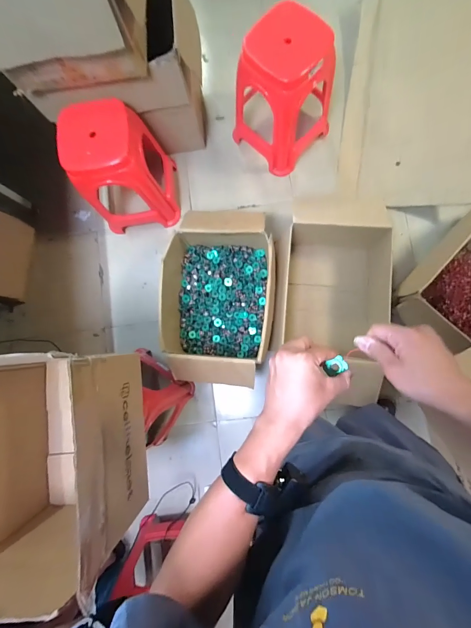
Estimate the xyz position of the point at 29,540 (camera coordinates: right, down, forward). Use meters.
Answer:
(-0.575, 0.632, 0.836)

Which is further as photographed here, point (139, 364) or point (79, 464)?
point (139, 364)

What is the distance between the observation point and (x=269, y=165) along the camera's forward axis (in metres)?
1.452

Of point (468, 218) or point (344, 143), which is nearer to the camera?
point (468, 218)

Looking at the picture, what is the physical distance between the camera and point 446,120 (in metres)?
1.256

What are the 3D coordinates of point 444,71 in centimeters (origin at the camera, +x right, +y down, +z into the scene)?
(87.2, -101.4, 125.0)

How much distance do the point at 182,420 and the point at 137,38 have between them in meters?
1.438

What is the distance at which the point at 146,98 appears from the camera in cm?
114.6

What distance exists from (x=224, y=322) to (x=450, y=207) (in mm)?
1100

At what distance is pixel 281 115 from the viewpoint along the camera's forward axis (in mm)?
1173

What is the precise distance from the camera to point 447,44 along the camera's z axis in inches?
48.71

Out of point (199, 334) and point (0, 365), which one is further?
point (199, 334)

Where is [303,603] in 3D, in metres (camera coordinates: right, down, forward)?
(0.052, 0.221, 0.229)

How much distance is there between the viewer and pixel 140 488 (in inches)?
35.47

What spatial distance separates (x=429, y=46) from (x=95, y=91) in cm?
138.8

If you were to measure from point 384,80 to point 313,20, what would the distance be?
0.564 meters

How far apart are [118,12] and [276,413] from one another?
109.0 centimetres

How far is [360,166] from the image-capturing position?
1.432 m

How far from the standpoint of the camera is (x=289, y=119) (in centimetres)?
116.6

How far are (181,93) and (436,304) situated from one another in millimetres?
1310

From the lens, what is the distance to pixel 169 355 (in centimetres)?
112.4

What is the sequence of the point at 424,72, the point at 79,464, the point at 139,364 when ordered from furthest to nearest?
the point at 424,72 → the point at 139,364 → the point at 79,464

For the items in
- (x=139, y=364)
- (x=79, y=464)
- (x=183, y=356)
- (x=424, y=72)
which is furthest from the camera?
(x=424, y=72)
